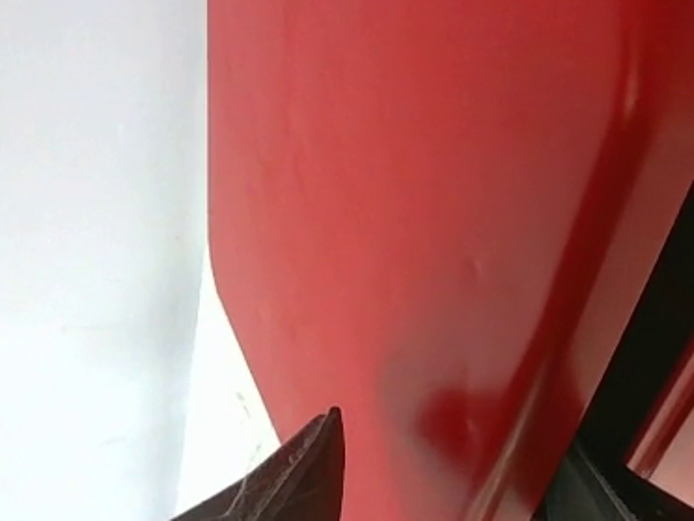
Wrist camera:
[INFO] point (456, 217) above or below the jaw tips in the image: above
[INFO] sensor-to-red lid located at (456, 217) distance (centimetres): 11.6
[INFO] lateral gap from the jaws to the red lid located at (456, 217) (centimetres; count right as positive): 0.3
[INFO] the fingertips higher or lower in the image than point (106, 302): lower
